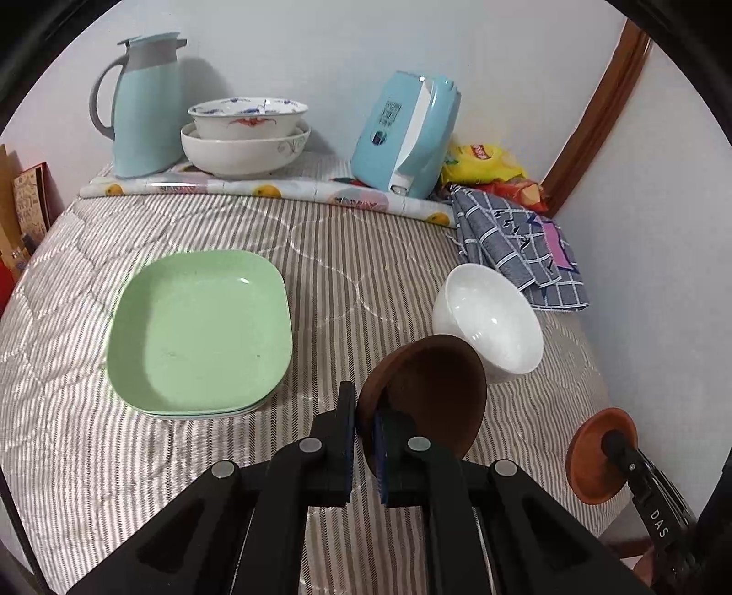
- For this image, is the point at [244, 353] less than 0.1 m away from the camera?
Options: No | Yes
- No
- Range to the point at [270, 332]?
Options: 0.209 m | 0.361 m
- 0.209 m
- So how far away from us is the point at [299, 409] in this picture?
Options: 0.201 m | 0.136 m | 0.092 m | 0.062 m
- 0.201 m
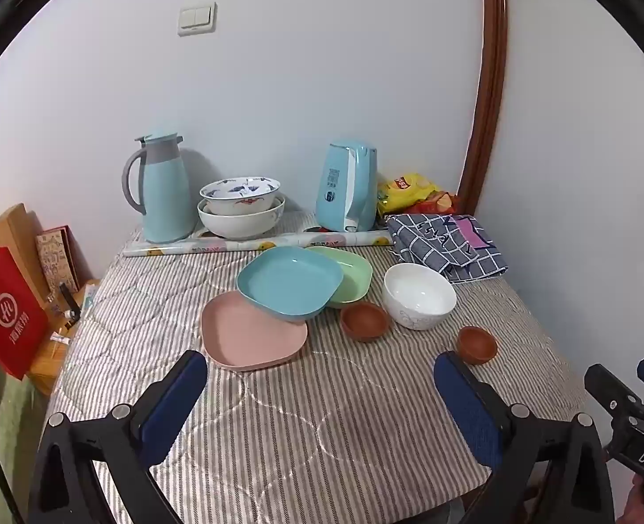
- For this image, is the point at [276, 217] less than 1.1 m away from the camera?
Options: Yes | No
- Yes
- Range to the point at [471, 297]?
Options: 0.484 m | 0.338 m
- 0.484 m
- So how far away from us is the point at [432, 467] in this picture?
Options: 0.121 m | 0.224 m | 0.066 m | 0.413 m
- 0.224 m
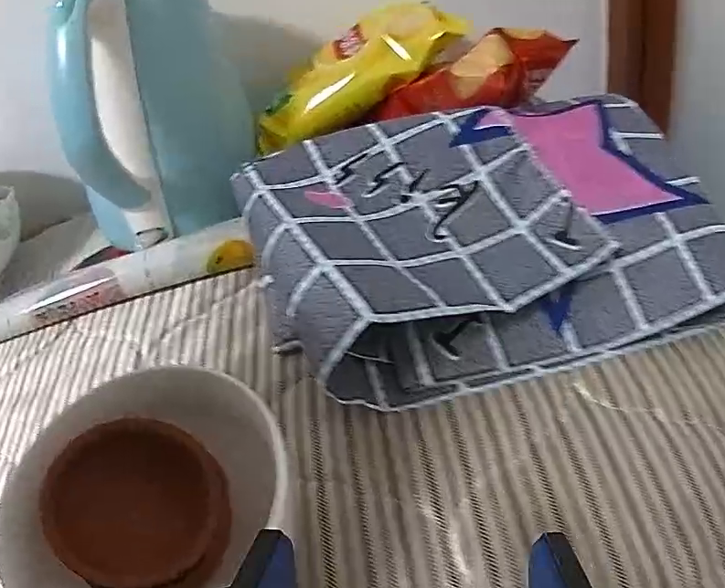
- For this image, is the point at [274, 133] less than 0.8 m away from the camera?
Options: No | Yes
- Yes
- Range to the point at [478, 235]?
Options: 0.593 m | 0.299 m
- 0.299 m
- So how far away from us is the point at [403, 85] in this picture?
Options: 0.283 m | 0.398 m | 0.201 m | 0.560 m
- 0.398 m
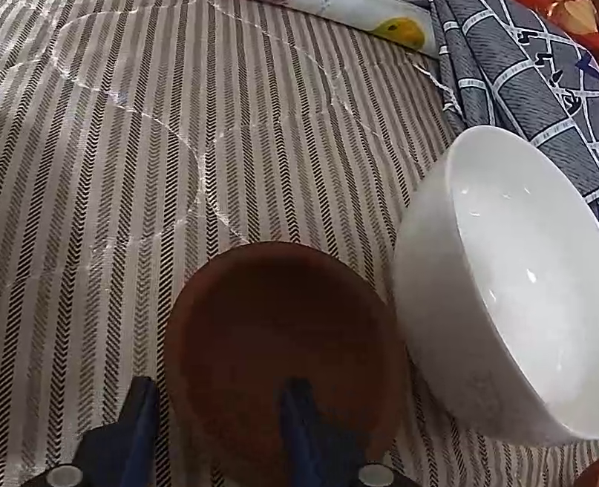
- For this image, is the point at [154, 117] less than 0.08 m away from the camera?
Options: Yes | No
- No
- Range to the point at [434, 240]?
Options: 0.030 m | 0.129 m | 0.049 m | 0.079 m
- 0.129 m
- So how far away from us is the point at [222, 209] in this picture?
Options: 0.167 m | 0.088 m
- 0.167 m
